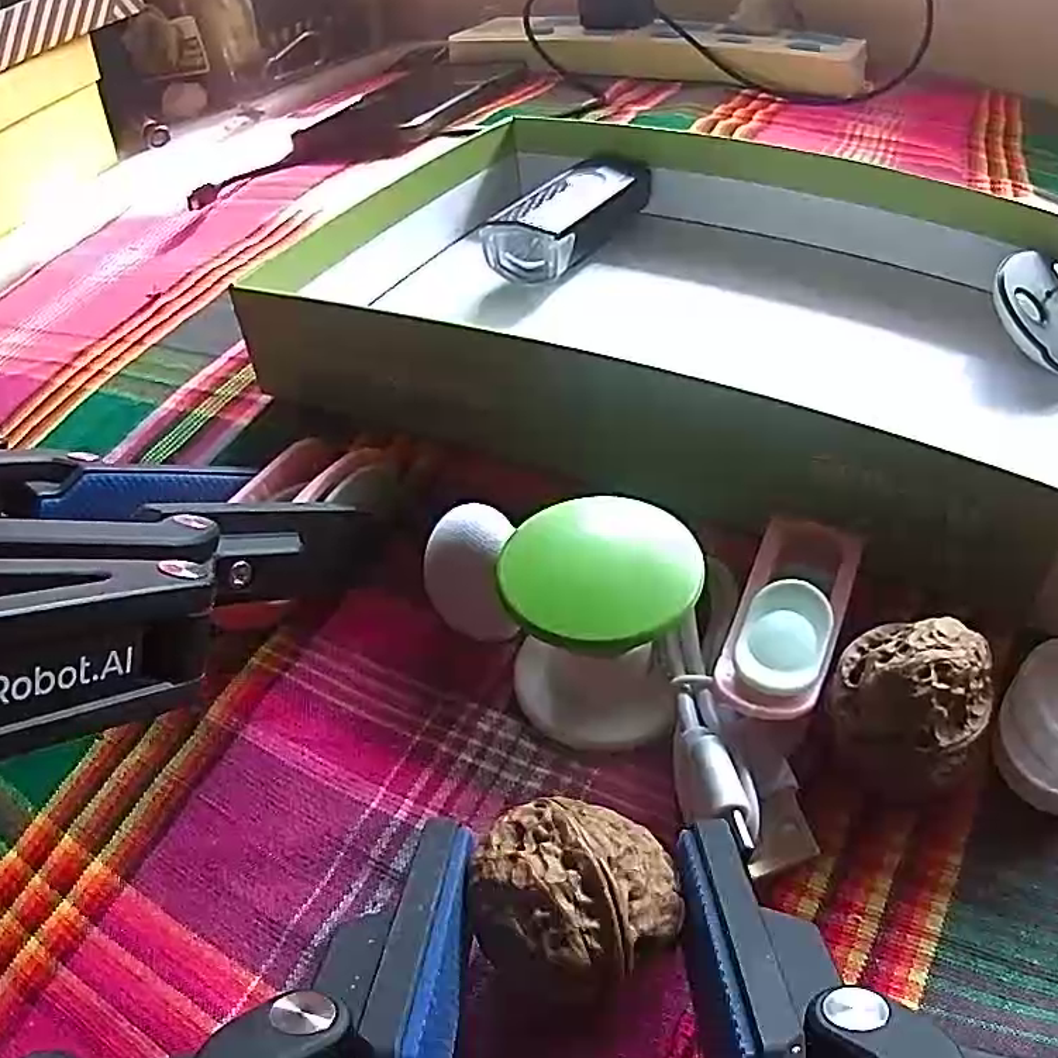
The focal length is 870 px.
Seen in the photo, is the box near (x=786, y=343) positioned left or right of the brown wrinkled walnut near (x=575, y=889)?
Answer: right
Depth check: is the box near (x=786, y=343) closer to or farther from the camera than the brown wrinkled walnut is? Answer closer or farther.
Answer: farther
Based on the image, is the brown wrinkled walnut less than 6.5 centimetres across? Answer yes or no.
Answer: Yes.
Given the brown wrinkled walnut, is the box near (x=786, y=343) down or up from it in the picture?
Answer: up
